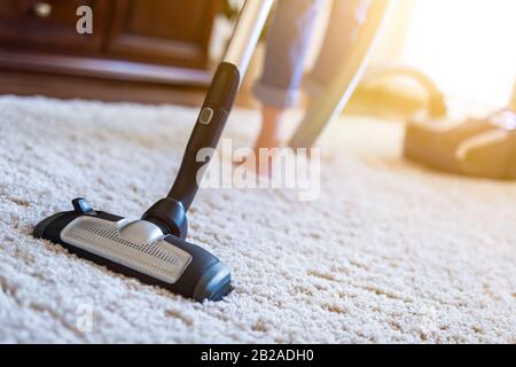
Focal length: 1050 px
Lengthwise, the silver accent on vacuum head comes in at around 19 centimeters.
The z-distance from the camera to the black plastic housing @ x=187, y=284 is 148 centimeters.
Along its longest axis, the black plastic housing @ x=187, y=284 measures 28 centimeters.
